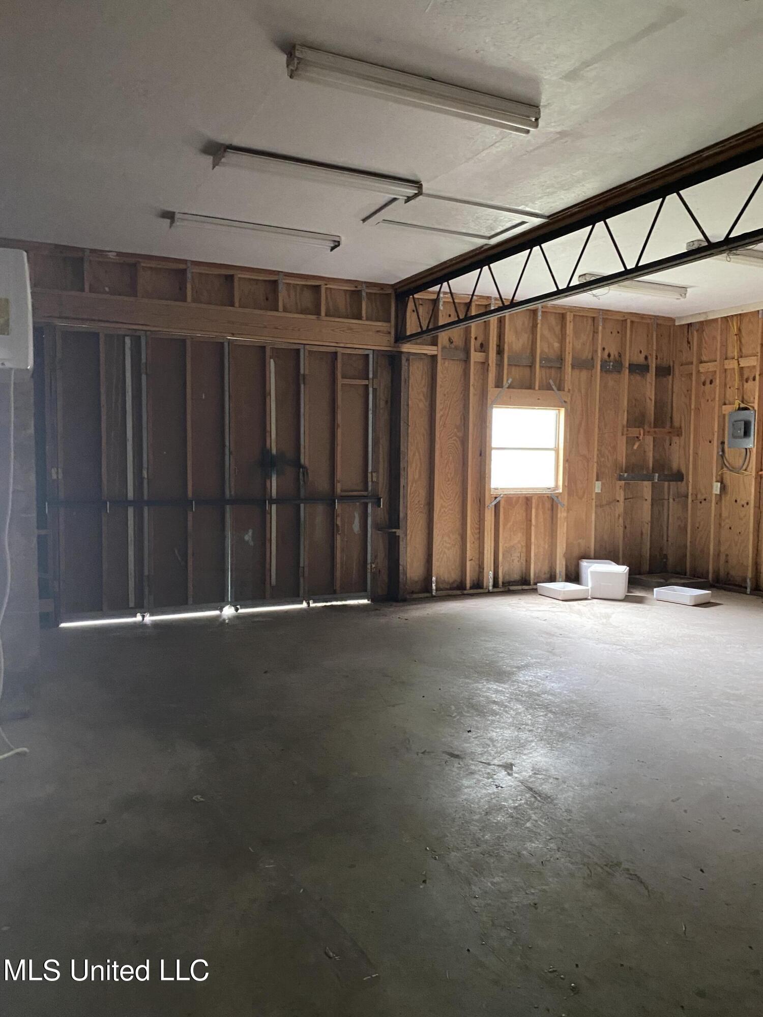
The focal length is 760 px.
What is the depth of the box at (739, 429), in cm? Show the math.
Edges: (741, 408), (741, 449)
True size ≈ 43.9 cm
Size in the image = 449 − 408 = 41 px
Depth = focal length × true size / size in the image = 760 × 43.9 / 41 = 813.8 cm
